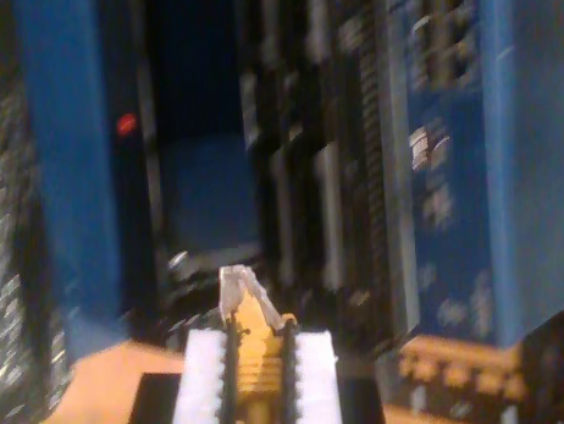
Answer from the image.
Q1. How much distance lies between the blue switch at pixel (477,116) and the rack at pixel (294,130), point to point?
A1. around 9.1 cm

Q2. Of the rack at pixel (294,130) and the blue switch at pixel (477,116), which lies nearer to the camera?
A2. the blue switch

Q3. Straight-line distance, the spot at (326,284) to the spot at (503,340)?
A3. around 8.6 cm

